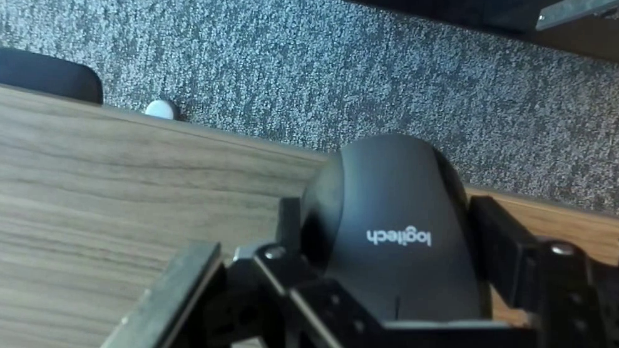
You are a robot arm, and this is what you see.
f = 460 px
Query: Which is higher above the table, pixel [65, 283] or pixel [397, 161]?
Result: pixel [397, 161]
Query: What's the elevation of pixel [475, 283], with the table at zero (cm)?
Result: 7.3
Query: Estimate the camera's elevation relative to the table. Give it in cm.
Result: 22.1
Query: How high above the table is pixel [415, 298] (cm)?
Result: 7.5
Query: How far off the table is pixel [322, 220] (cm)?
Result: 5.8
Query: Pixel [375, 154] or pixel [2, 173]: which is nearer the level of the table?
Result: pixel [2, 173]
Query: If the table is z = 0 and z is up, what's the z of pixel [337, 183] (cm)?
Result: 5.3
